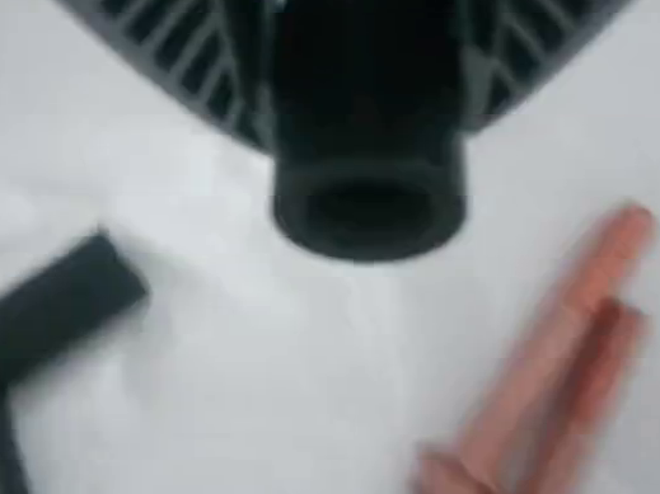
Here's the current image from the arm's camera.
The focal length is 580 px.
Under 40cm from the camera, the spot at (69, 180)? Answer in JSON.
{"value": true}
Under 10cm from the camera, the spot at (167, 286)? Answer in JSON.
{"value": false}
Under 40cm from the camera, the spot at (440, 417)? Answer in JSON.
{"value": true}
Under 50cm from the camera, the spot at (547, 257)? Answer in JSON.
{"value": true}
